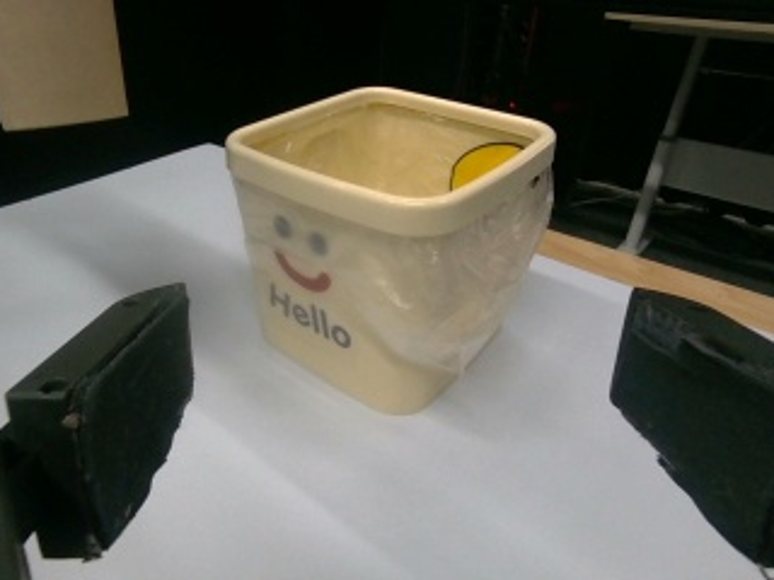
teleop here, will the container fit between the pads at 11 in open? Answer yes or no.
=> yes
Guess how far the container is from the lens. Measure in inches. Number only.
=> 10.0
